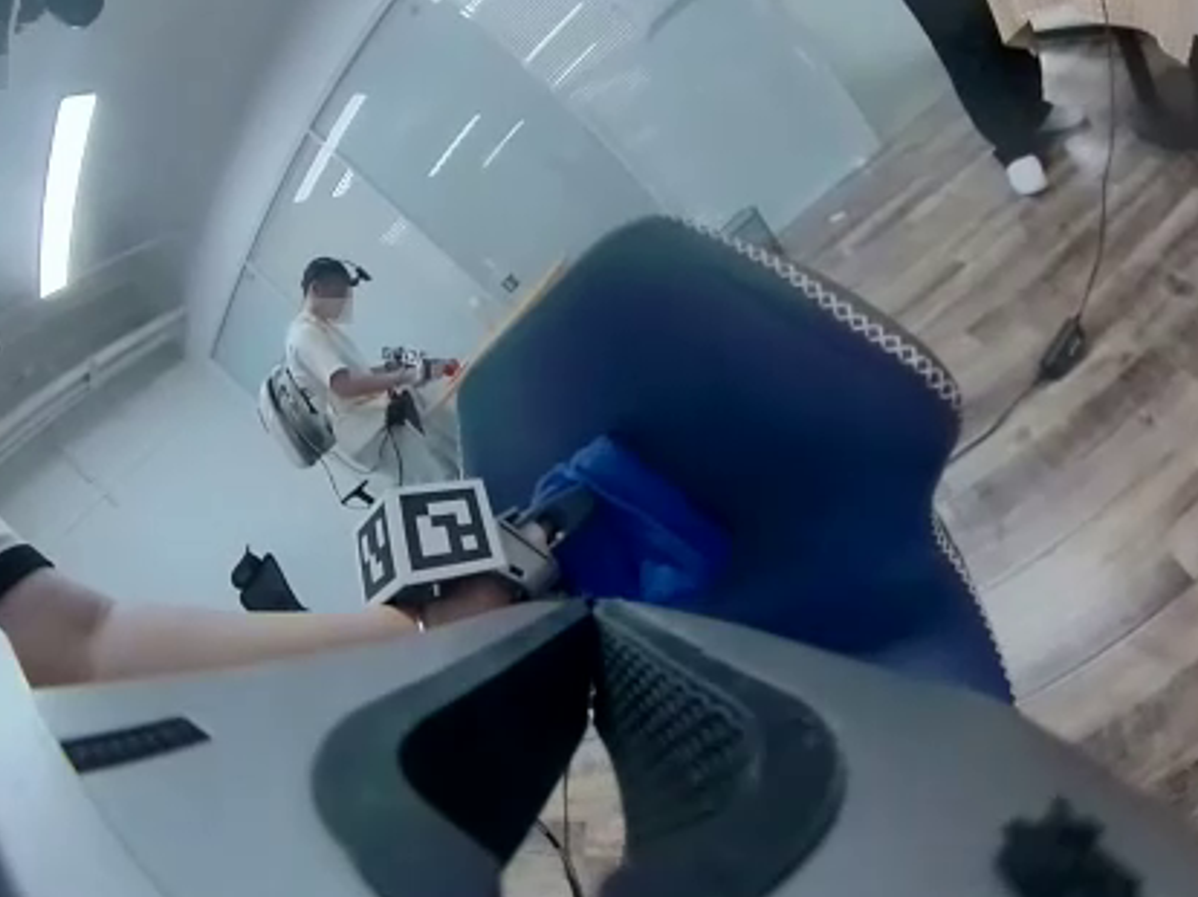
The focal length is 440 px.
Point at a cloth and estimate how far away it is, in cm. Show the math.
Location: (646, 545)
Edges: (549, 470), (689, 601)
Size in the image = √((689 - 549)² + (601 - 470)²) = 192 px
Real size ≈ 16.4 cm
Distance from the camera = focal length · real size / size in the image = 440 · 16.4 / 192 = 37.6 cm
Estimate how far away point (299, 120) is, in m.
2.059
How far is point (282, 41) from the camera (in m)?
1.814
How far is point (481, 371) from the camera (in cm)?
39.6
